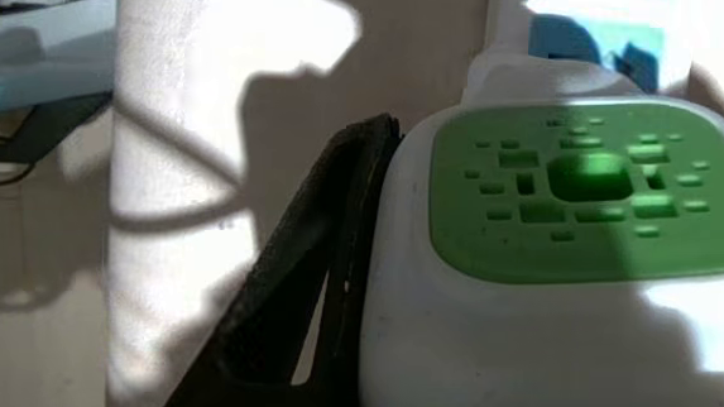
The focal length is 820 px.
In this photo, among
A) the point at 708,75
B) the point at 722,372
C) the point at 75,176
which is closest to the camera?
the point at 722,372

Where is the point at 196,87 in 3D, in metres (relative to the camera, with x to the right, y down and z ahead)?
(-0.046, -0.033, 0.247)

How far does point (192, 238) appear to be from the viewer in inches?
10.31

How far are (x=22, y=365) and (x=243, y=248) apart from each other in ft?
3.301

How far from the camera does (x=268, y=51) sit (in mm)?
241

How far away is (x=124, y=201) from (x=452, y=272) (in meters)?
0.203

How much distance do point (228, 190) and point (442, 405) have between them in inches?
7.45

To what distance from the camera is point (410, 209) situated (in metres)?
0.088

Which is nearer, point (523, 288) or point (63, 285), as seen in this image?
point (523, 288)

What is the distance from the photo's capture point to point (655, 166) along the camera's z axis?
0.088m

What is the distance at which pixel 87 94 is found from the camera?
2.702 feet

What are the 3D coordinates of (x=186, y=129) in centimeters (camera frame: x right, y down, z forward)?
(-5.0, -2.2, 25.2)

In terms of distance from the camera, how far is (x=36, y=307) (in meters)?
1.140

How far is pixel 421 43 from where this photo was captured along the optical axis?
0.237m

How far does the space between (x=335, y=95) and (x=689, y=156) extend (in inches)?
6.40

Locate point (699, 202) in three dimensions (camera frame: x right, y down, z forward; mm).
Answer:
(36, 0, 82)

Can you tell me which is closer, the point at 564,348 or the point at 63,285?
the point at 564,348

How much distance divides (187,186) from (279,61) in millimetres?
48

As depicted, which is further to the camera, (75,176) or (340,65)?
(75,176)

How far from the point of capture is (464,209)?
86mm

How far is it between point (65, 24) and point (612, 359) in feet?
2.607

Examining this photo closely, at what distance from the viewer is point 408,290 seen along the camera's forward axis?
7.9 cm

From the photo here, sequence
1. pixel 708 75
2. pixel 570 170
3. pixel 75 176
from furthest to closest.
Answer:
pixel 75 176, pixel 708 75, pixel 570 170
